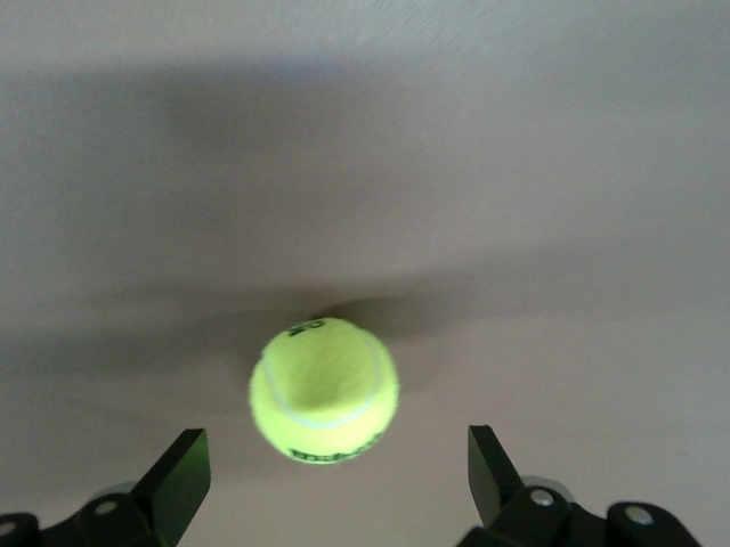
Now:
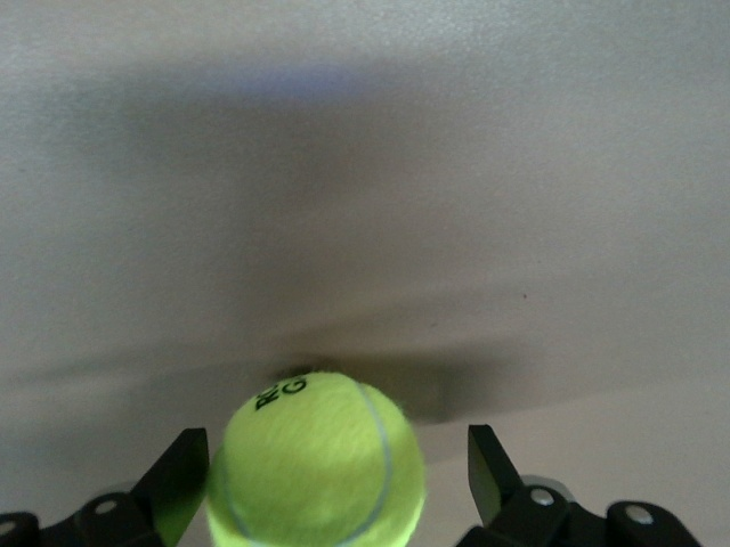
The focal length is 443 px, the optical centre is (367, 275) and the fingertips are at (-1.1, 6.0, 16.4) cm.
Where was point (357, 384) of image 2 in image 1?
[358, 327]
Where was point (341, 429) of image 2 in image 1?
[349, 350]
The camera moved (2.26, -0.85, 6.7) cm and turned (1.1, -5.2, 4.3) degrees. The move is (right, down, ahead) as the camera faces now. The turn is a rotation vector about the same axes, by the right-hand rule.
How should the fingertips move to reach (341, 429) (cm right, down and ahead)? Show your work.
In image 1: (349, 350)
Lens distortion: small
Without the rotation = (349, 350) rotated by (-1.1, 5.2, -4.3) degrees = (395, 358)
Parallax in y = 358 − 429 = -71 px
Pixels from centre = 358 − 275 = 83 px
Depth = (focal length × move down − pixels from centre × move ahead) ÷ parallax = (443 × (-0.85) − 83 × 6.7) ÷ (-71) = (-376.55 − 556.1) ÷ (-71) = -932.65 ÷ (-71) = 13.1 cm
Right of the camera = (x − centre x) × depth ÷ focal length = (341 − 367) × 13.1 ÷ 443 = -0.8 cm
Down from the camera = (y − centre y) × depth ÷ focal length = (429 − 275) × 13.1 ÷ 443 = 4.6 cm
From the fingertips = (right, down, depth) − fingertips = (-0.8, 4.6, 13.1) − (-1.1, 6.0, 16.4) = (0.3, -1.4, -3.3) cm
Would closing now pinch that exact spot? maybe
